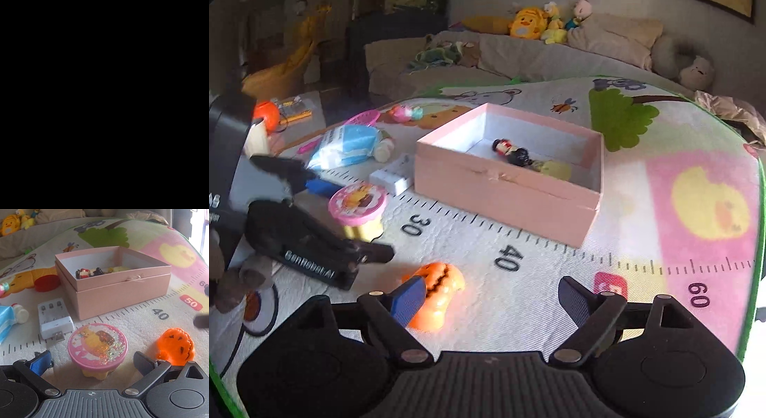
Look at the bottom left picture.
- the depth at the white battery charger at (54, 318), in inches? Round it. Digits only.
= 8
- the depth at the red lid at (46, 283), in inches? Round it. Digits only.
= 12
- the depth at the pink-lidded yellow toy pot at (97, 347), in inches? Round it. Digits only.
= 5
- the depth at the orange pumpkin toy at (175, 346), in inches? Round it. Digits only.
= 5
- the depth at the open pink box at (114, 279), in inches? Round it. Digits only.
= 8
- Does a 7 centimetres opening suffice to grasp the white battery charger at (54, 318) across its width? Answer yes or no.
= Yes
